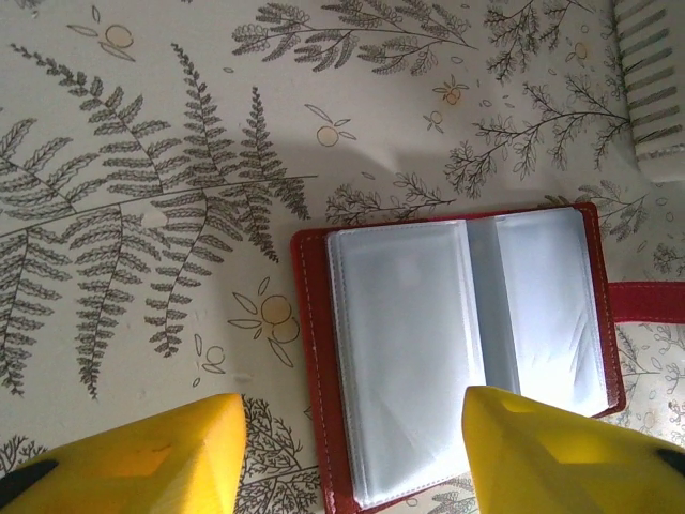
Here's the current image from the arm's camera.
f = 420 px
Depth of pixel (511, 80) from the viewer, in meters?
0.198 meters or so.
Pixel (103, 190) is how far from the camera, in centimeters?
The depth is 12.5 centimeters.
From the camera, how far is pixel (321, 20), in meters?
0.158 meters.
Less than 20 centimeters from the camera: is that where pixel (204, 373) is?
Yes
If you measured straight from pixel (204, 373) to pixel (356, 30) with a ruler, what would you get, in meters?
The distance is about 0.140 meters.
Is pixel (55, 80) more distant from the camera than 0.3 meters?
No
